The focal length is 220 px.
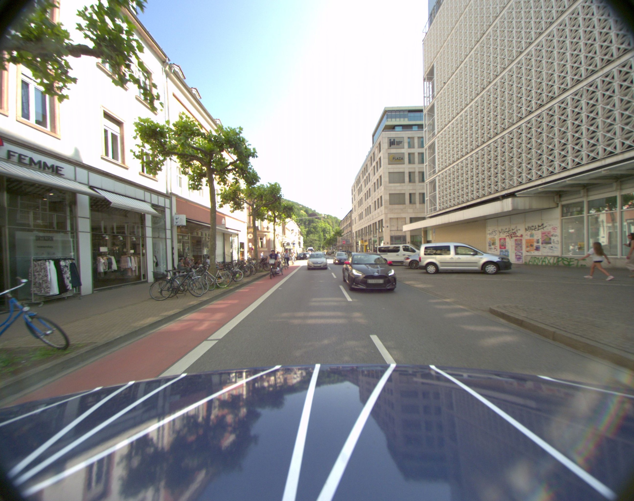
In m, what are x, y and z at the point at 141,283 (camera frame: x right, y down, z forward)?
(-9.43, 1.62, 11.85)

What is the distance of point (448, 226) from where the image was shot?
24.2 meters

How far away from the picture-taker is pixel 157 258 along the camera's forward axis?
13572mm

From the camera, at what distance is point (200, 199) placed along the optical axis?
19.2 meters

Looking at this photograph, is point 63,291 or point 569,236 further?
point 569,236

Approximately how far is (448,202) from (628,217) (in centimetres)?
1155

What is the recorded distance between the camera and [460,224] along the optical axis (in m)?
22.2

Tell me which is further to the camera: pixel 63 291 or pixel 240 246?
pixel 240 246

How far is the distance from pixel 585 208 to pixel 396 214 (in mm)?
33501

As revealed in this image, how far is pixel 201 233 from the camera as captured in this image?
821 inches

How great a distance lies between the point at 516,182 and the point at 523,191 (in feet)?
2.45

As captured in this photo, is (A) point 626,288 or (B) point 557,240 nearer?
(A) point 626,288

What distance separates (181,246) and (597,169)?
28192 mm

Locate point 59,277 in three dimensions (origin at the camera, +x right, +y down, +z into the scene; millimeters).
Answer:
(-8813, 821, 7593)

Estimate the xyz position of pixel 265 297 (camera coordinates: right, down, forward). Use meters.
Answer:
(-2.03, 1.71, 8.52)

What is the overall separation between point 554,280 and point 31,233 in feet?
63.3

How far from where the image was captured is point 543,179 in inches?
515

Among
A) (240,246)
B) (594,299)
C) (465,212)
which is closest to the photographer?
(594,299)

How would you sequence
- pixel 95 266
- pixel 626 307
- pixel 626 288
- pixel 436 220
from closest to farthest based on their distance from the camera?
pixel 626 307
pixel 626 288
pixel 95 266
pixel 436 220

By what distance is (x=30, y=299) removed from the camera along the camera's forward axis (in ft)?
24.0

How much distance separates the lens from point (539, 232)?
14.3 metres

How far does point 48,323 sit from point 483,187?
24556 millimetres

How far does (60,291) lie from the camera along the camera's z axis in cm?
753
